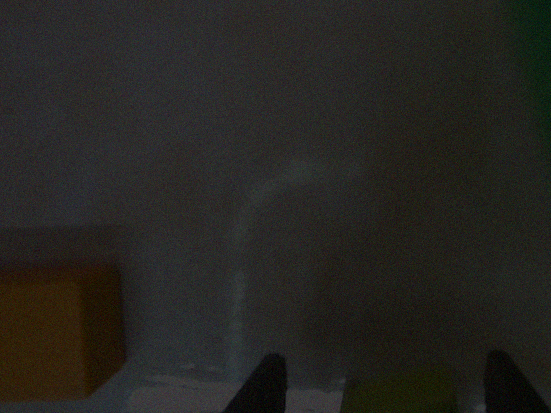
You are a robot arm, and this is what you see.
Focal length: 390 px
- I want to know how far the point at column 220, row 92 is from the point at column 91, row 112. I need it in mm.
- around 37 millimetres
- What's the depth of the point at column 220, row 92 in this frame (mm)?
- around 112 millimetres
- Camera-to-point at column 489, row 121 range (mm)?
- around 93 millimetres
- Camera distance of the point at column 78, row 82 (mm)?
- around 123 millimetres
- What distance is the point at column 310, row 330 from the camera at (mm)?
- around 116 millimetres
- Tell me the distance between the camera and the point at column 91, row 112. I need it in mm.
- around 123 millimetres
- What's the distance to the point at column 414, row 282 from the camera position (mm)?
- around 106 millimetres
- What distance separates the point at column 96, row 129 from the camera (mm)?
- around 124 millimetres
